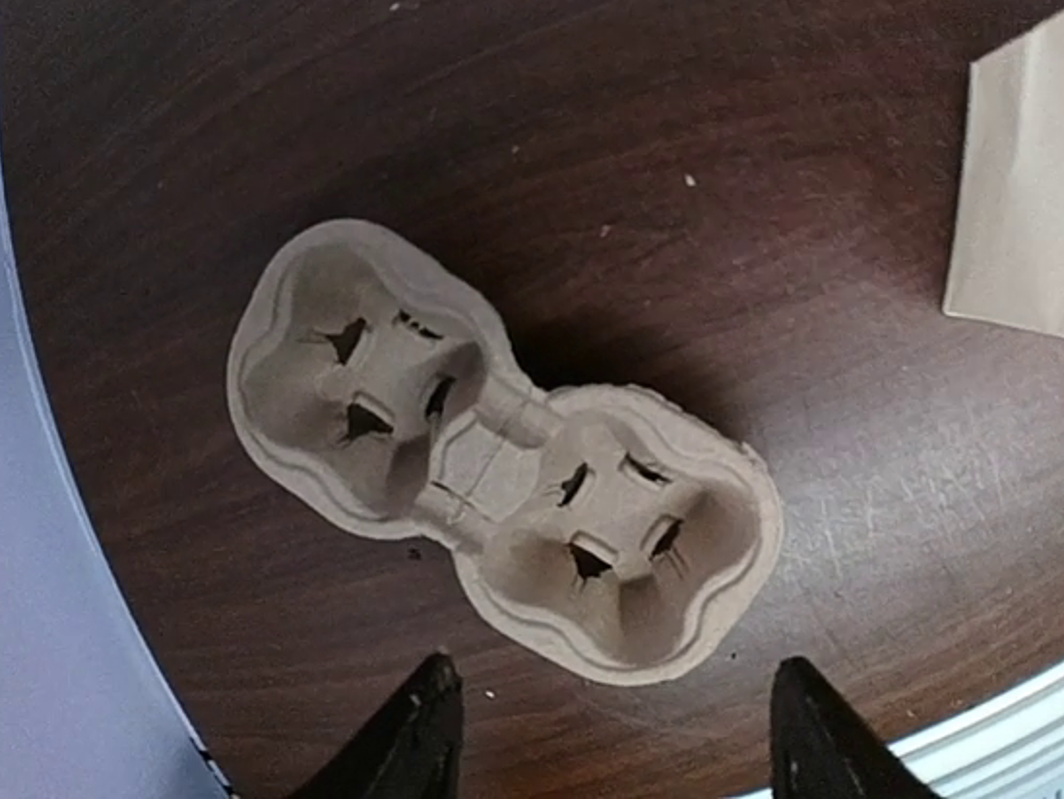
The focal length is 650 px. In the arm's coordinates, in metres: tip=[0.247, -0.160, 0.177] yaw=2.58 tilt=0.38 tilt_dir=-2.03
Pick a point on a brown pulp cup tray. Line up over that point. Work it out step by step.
Brown pulp cup tray: at (613, 532)
Where the gripper would land: (634, 465)
Gap right in the picture ≈ -0.009 m
Gap up in the picture ≈ -0.029 m
Picture right, in the arm's axes = (cos(yaw), sin(yaw)) = (cos(2.58), sin(2.58)) = (-0.846, 0.533)
Picture up, in the arm's axes = (-sin(yaw), cos(yaw)) = (-0.533, -0.846)
Move = gap right × picture right + gap up × picture up = -0.009 × (-0.846, 0.533) + (-0.029) × (-0.533, -0.846) = (0.023, 0.020) m
New position = tip + move = (0.247, -0.160) + (0.023, 0.020) = (0.270, -0.140) m
Length of the move = √(0.023² + 0.020²) = 0.030 m
Lined up to begin with (within 0.02 m)? 0.030 ≥ 0.02, so no
